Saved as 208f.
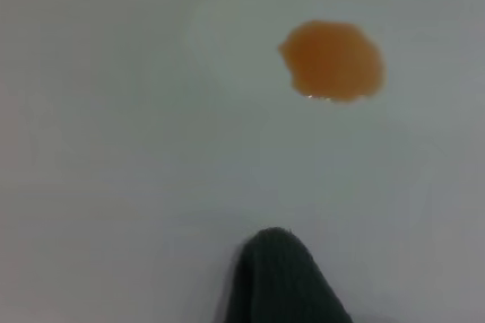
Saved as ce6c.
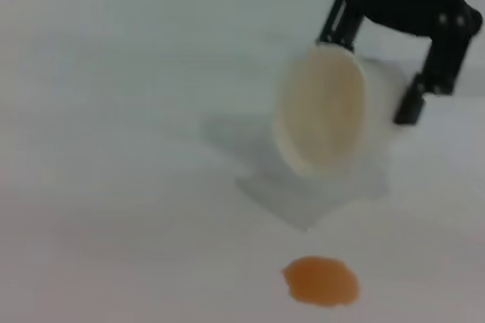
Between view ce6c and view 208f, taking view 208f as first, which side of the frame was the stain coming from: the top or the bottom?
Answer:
the top
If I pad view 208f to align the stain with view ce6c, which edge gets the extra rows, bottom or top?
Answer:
top
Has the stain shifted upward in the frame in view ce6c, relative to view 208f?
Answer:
no
